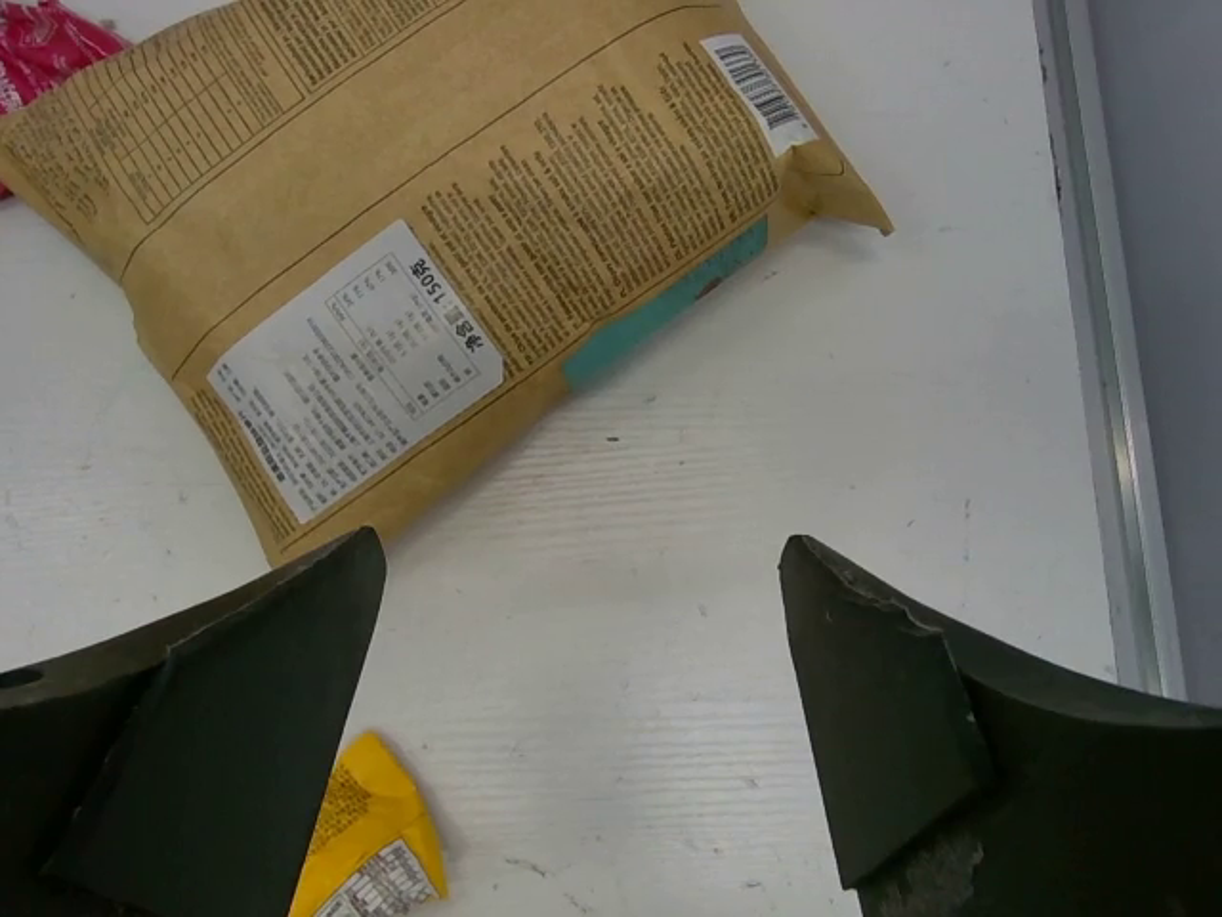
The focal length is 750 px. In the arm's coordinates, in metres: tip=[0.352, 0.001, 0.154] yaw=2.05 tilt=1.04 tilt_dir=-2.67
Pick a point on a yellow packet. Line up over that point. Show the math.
Yellow packet: at (375, 864)
Spot straight below the gripper: (587, 568)
Error right in the image ≈ -0.068 m
Error up in the image ≈ -0.099 m
Image right, in the arm's axes = (cos(yaw), sin(yaw)) = (cos(2.05), sin(2.05)) = (-0.461, 0.887)
Image up, in the arm's axes = (-sin(yaw), cos(yaw)) = (-0.887, -0.461)
Move = error right × image right + error up × image up = -0.068 × (-0.461, 0.887) + (-0.099) × (-0.887, -0.461) = (0.119, -0.015) m
Target = tip + move = (0.352, 0.001) + (0.119, -0.015) = (0.471, -0.014) m
Length of the move = √(0.119² + (-0.015)²) = 0.120 m
Lined up before the move (within 0.02 m)? 0.120 ≥ 0.02, so no
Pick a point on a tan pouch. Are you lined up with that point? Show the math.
Tan pouch: at (388, 224)
Spot straight below the gripper: (587, 568)
Error right in the image ≈ -0.062 m
Error up in the image ≈ 0.103 m
Image right, in the arm's axes = (cos(yaw), sin(yaw)) = (cos(2.05), sin(2.05)) = (-0.461, 0.887)
Image up, in the arm's axes = (-sin(yaw), cos(yaw)) = (-0.887, -0.461)
Move = error right × image right + error up × image up = -0.062 × (-0.461, 0.887) + 0.103 × (-0.887, -0.461) = (-0.063, -0.102) m
Target = tip + move = (0.352, 0.001) + (-0.063, -0.102) = (0.289, -0.101) m
Length of the move = √((-0.063)² + (-0.102)²) = 0.120 m
Lined up (within 0.02 m)? 0.120 ≥ 0.02, so no
